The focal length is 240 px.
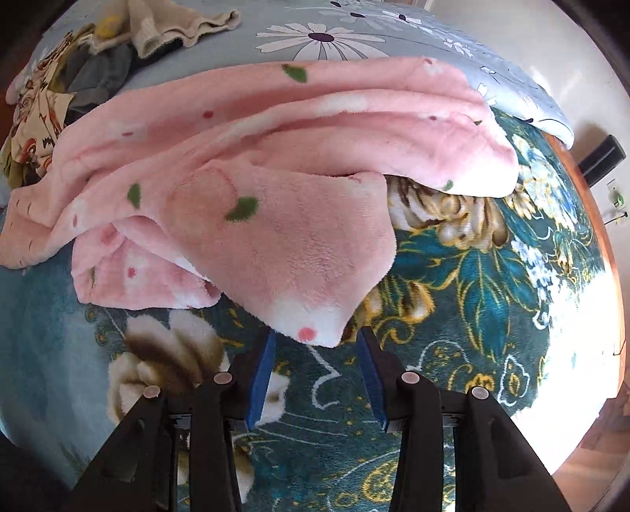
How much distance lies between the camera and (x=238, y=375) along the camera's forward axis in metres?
0.081

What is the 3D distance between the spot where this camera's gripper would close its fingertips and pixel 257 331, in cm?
5.2

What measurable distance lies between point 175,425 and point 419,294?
177 mm

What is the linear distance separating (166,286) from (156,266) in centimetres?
1.6

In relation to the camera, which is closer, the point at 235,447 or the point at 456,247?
the point at 235,447

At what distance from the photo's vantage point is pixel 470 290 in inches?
7.05

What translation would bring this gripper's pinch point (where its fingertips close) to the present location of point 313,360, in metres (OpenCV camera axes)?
(-0.002, 0.024, 0.028)

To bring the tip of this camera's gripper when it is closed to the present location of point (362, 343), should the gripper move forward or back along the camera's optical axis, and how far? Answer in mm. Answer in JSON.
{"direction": "back", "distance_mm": 22}

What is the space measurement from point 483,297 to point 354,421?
0.152 meters

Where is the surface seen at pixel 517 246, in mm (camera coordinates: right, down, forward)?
(231, -28, 201)

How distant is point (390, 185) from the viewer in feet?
0.667

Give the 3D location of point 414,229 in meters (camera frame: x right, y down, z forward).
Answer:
(0.086, -0.035, 0.192)

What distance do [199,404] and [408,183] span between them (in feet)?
0.750

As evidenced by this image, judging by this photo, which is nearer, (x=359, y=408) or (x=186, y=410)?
(x=186, y=410)

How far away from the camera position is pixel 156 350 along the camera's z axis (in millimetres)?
150

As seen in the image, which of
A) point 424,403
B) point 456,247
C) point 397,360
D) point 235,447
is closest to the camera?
point 424,403

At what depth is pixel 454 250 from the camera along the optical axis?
0.189 metres

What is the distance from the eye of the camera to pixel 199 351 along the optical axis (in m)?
0.153

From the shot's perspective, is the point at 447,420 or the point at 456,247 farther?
the point at 456,247

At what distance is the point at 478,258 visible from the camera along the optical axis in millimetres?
189

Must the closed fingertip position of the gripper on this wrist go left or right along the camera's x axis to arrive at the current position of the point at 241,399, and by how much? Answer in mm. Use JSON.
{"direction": "left", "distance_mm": 25}

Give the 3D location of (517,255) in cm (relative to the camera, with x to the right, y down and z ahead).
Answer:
(22.7, -1.7, 19.7)

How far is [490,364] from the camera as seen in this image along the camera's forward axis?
0.524ft

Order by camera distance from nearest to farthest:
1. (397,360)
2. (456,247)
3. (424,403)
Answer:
(424,403), (397,360), (456,247)

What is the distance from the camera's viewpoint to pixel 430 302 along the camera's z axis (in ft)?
0.568

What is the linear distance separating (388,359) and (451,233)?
15.8cm

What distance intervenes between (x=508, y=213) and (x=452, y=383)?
0.209m
